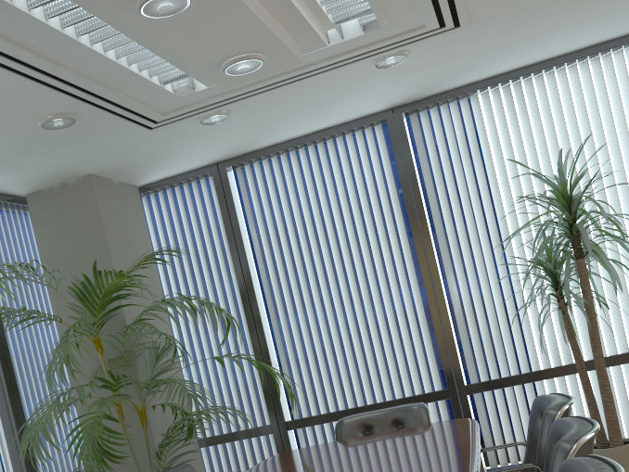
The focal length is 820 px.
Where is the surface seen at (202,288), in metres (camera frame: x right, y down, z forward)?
(-0.97, 0.46, 7.08)

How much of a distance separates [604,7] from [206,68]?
2.77m

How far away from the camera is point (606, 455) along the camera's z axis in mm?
5379

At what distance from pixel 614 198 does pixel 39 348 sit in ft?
15.1

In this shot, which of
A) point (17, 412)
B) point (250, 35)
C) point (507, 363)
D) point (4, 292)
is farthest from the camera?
point (507, 363)

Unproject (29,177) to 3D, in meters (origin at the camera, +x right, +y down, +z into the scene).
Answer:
(-2.09, -0.43, 6.04)

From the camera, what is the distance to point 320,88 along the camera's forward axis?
224 inches

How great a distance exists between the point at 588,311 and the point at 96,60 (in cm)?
344

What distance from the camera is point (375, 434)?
5.02 m

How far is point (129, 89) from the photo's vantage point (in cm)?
478

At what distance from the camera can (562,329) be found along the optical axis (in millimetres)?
5310

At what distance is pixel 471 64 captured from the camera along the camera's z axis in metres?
6.04

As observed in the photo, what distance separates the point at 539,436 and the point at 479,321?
2.70m

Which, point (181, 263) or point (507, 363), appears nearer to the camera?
point (507, 363)

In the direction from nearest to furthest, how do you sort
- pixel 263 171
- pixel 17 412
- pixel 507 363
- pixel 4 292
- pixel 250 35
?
pixel 250 35
pixel 17 412
pixel 4 292
pixel 507 363
pixel 263 171

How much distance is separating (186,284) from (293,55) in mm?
3300

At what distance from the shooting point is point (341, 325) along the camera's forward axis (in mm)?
6791

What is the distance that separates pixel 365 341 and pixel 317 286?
0.62 meters

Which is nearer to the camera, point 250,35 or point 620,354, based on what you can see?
point 250,35

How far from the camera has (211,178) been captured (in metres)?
7.14

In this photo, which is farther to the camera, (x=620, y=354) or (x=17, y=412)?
(x=620, y=354)

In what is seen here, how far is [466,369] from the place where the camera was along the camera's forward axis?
6.56 metres

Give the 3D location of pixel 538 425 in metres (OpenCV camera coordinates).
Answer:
(1.18, 0.99, 4.26)
